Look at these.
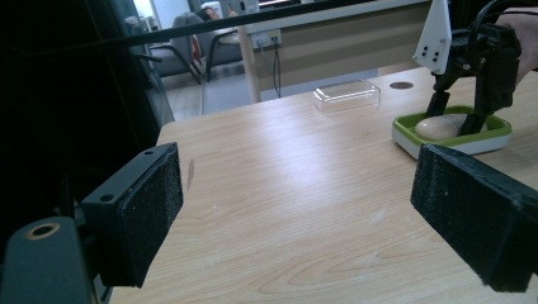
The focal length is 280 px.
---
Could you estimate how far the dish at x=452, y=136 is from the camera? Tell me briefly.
Approximately 35.8 cm.
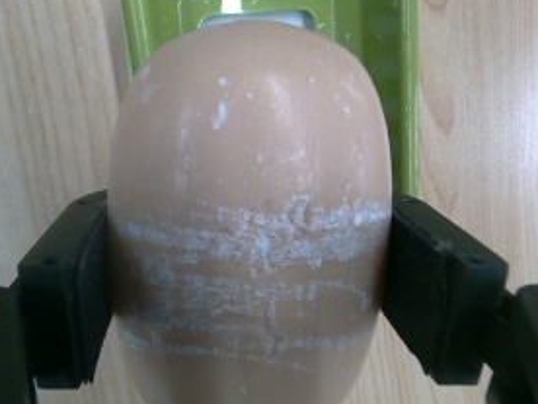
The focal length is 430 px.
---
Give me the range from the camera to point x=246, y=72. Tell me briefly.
Maybe 6.4 cm.
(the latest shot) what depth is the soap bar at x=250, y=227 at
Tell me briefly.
Approximately 6.4 cm.
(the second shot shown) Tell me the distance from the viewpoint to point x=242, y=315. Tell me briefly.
Close to 6.8 cm.
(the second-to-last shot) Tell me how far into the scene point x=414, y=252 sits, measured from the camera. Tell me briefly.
Estimated at 25.9 cm.
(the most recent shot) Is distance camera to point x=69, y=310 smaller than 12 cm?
yes
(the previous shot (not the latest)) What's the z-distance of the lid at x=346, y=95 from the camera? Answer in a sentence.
I'd say 57.1 cm.
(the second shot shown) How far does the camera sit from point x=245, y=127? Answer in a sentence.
It's 6.3 cm away.
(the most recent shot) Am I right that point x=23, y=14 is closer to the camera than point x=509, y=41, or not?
yes
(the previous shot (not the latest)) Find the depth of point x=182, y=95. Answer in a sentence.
It's roughly 265.1 cm from the lens.
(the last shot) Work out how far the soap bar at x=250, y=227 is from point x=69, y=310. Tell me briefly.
Roughly 3.0 cm in a straight line.
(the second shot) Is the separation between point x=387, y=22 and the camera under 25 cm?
yes
